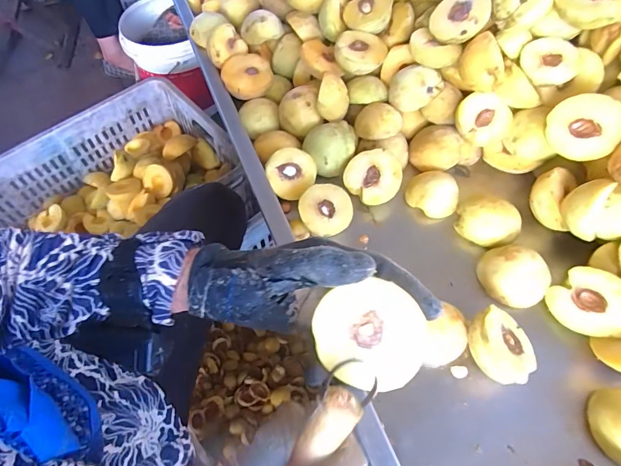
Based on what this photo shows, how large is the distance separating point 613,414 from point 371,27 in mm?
498

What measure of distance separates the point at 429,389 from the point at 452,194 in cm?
22.6

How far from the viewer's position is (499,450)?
37.8cm

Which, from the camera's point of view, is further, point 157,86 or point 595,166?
point 157,86

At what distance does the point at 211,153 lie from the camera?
0.808 m

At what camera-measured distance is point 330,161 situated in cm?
50.3

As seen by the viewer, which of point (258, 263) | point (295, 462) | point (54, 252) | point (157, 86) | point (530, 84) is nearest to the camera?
point (295, 462)

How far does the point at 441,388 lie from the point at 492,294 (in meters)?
0.118

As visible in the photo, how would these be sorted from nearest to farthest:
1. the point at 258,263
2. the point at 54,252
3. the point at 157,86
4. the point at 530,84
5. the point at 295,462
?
the point at 295,462, the point at 258,263, the point at 54,252, the point at 530,84, the point at 157,86

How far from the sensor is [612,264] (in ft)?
1.449

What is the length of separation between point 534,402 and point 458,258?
158 millimetres

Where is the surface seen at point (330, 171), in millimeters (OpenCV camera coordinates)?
(22, -82, 512)

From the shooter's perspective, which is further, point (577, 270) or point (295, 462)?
point (577, 270)

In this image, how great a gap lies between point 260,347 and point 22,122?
1.200 meters

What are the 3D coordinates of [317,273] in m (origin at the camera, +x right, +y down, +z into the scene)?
(0.003, 0.024, 0.243)

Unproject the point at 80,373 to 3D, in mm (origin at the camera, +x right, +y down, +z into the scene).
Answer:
(-231, 140, 371)

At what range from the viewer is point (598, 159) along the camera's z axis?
468 millimetres

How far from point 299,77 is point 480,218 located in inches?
12.57

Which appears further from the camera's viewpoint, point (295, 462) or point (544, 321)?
point (544, 321)

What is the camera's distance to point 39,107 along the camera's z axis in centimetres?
126.3

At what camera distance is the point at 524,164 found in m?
0.516

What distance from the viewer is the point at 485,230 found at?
46.8 centimetres

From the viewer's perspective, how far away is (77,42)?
4.396 feet
